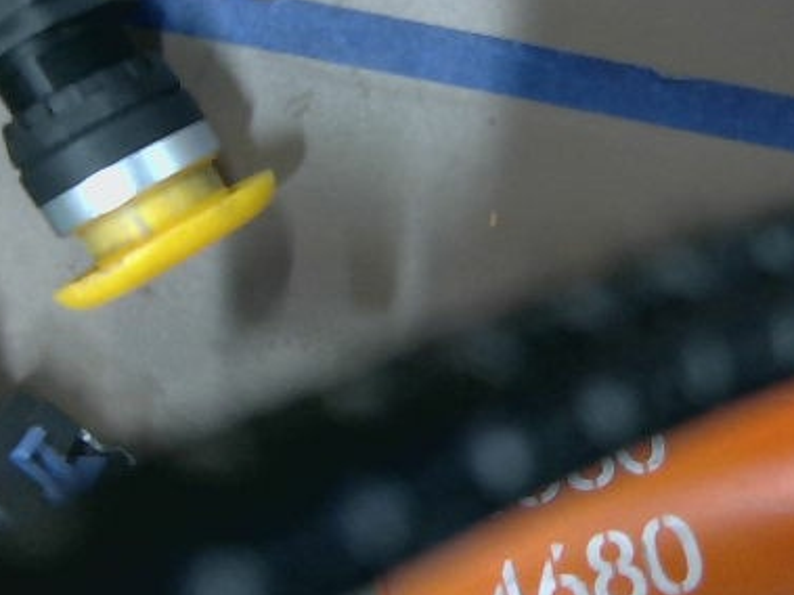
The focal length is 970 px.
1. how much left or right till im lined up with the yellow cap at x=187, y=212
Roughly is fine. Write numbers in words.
Left: six centimetres
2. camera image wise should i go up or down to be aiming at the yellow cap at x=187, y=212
Up
